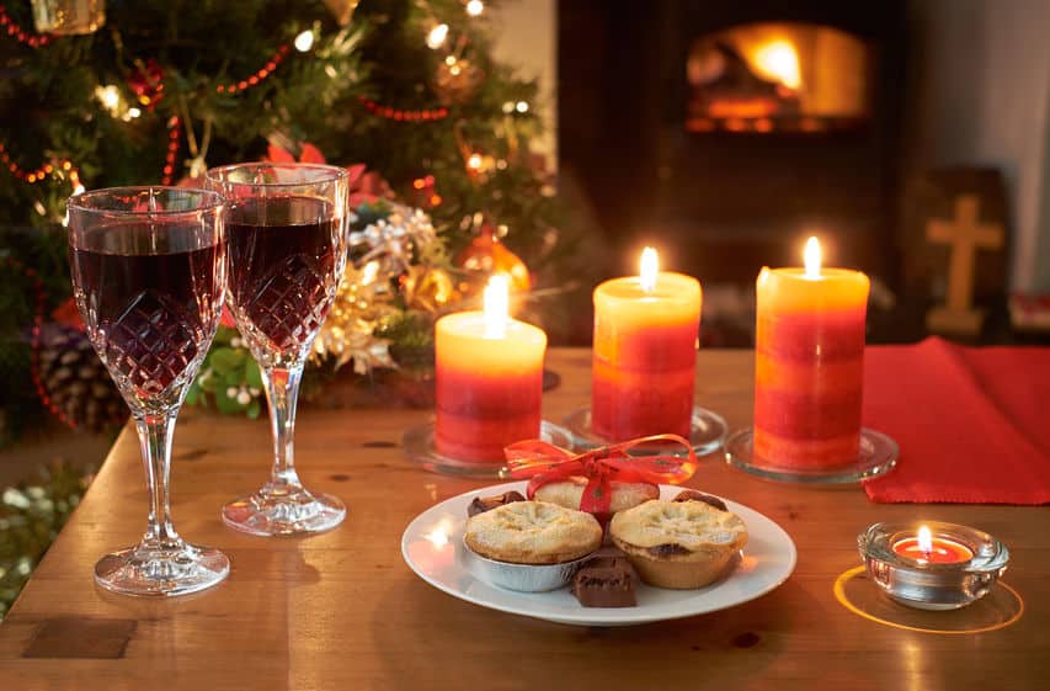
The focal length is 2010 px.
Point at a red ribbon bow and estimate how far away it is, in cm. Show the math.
Location: (597, 467)
Opposite edges: (511, 467), (696, 467)
Apparent span = 696 - 511 = 185 px
Physical span ≈ 9.9 cm
Depth = focal length · physical span / apparent span = 2010 · 9.9 / 185 = 107.6 cm
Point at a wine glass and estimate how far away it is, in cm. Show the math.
Location: (152, 346)
Opposite edges: (144, 187), (163, 594)
Apparent span = √((163 - 144)² + (594 - 187)²) = 407 px
Physical span ≈ 20.6 cm
Depth = focal length · physical span / apparent span = 2010 · 20.6 / 407 = 101.7 cm
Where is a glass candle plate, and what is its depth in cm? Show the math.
Location: (849, 473)
Opposite edges: (725, 460), (896, 461)
Apparent span = √((896 - 725)² + (461 - 460)²) = 171 px
Physical span ≈ 10.4 cm
Depth = focal length · physical span / apparent span = 2010 · 10.4 / 171 = 122.2 cm
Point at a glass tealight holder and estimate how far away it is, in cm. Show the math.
Location: (928, 572)
Opposite edges: (861, 557), (1005, 570)
Apparent span = √((1005 - 861)² + (570 - 557)²) = 145 px
Physical span ≈ 7.3 cm
Depth = focal length · physical span / apparent span = 2010 · 7.3 / 145 = 101.2 cm
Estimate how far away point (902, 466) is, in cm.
122.8
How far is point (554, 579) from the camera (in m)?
0.994
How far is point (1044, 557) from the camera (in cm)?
108.7
